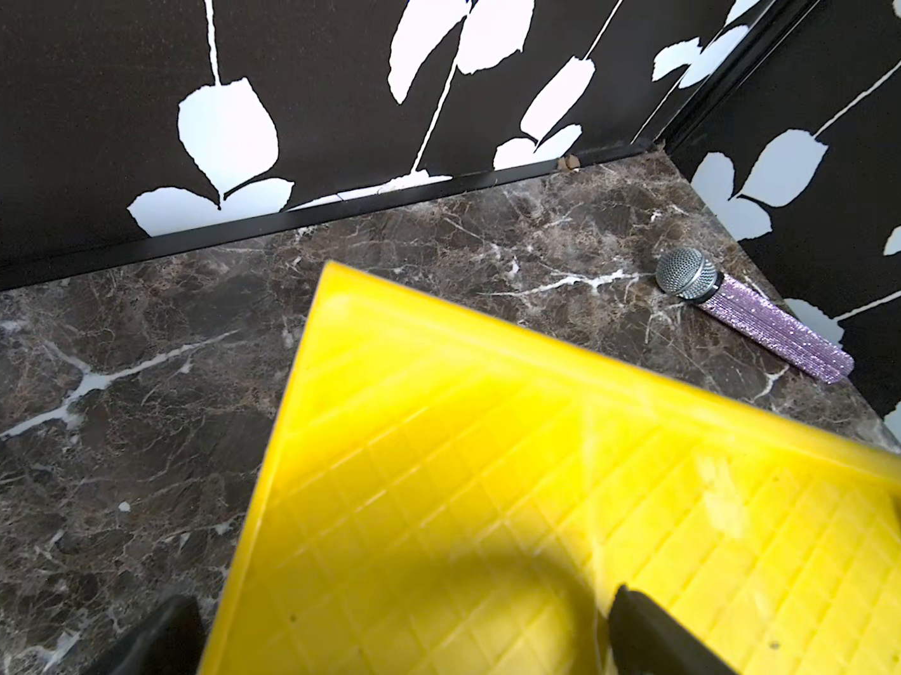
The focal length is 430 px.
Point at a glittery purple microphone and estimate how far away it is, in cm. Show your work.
Location: (749, 316)
Endpoints: (659, 259), (852, 368)
Size in pixels = sqrt((852 - 659)^2 + (368 - 259)^2) = 222 px
Actual size ≈ 24.7 cm
Depth = focal length * actual size / size in pixels = 430 * 24.7 / 222 = 47.8 cm
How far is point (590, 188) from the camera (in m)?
0.542
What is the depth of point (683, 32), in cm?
48.6
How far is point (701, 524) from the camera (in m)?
0.112
